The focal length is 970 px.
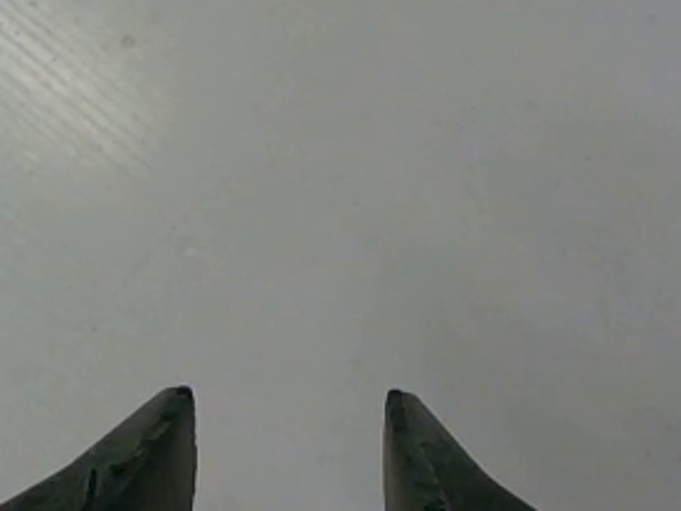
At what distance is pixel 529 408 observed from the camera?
34.3cm

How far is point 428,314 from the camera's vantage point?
0.338 metres

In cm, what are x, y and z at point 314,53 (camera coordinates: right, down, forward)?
(-0.9, -6.9, 33.5)

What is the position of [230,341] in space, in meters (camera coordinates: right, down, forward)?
(-0.037, 0.029, 0.324)

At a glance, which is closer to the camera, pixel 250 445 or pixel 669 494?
pixel 250 445

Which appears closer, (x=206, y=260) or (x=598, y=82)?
(x=206, y=260)

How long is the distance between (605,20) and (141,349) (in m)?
0.202

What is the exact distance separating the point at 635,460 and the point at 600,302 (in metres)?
0.059

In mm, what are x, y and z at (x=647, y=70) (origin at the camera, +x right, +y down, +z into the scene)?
(112, -67, 359)

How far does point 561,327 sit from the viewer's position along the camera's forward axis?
347 millimetres

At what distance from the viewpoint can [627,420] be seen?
1.149ft

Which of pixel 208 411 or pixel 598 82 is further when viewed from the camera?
pixel 598 82

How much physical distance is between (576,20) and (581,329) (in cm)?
11.1

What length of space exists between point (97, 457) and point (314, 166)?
0.231 m

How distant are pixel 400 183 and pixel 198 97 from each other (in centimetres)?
7.5

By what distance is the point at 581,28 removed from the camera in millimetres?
355

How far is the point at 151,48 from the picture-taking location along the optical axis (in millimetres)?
325

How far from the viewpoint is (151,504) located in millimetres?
115

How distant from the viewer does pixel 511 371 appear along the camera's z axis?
343 millimetres

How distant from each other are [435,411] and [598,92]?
0.129 meters

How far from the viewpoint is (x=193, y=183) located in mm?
325
